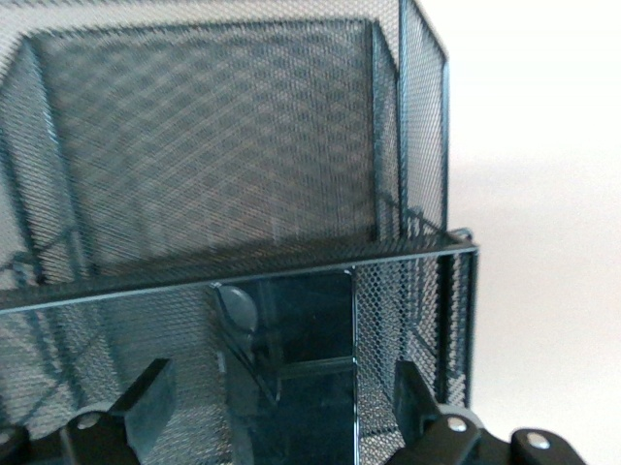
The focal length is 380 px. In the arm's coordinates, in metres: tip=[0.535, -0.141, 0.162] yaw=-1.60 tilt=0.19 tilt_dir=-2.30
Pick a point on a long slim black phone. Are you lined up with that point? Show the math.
Long slim black phone: at (291, 359)
Spot straight below the gripper: (283, 339)
Offset right in the picture ≈ 0.003 m
Offset up in the picture ≈ -0.012 m
Picture right, in the arm's axes = (cos(yaw), sin(yaw)) = (cos(-1.60), sin(-1.60)) = (-0.029, -1.000)
Picture up, in the arm's axes = (-sin(yaw), cos(yaw)) = (1.000, -0.029)
Move = offset right * picture right + offset up * picture up = 0.003 * (-0.029, -1.000) + (-0.012) * (1.000, -0.029) = (-0.012, -0.003) m
Target = tip + move = (0.535, -0.141) + (-0.012, -0.003) = (0.523, -0.144) m
Length of the move = sqrt((-0.012)^2 + (-0.003)^2) = 0.012 m
Lined up (within 0.02 m)? 0.012 < 0.02, so yes
